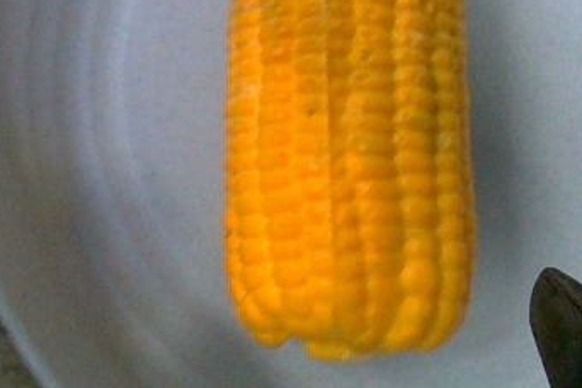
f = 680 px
Prompt: Do I correct left or right to get aligned with the corn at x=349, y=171?
Response: Right

Prompt: What is the projected distance from the fingertips to the corn along the approach direction?
Response: About 3.1 cm

